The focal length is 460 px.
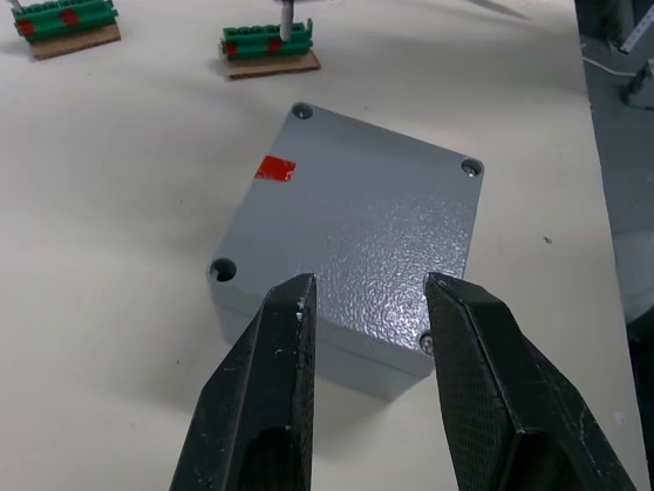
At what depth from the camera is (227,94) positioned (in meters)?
0.224

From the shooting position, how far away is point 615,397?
0.558 ft

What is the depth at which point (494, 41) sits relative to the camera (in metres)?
0.268

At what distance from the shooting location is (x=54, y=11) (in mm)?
215

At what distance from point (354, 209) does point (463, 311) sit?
6.6cm

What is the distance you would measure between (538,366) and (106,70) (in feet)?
0.760

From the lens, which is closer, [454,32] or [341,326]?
[341,326]

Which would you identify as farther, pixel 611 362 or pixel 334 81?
pixel 334 81

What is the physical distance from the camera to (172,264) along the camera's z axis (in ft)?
0.567

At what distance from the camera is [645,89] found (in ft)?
3.914

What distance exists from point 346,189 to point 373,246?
0.021m

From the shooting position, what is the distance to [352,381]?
0.152 metres

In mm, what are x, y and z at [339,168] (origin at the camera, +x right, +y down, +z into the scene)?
(4, -24, 144)

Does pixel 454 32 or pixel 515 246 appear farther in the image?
pixel 454 32

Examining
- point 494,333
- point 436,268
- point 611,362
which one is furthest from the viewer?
point 611,362

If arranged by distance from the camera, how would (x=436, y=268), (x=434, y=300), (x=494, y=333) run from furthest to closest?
(x=436, y=268), (x=434, y=300), (x=494, y=333)

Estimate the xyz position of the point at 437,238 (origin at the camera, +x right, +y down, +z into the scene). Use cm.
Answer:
(3.2, -0.2, 13.4)

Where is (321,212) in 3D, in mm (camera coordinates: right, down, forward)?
(-2, -9, 135)

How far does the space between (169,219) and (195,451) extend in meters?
0.139

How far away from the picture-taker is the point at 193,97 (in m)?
0.220

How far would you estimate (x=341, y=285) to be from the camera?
0.123 meters

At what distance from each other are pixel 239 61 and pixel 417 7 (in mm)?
119

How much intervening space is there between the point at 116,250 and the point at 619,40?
159.7 centimetres
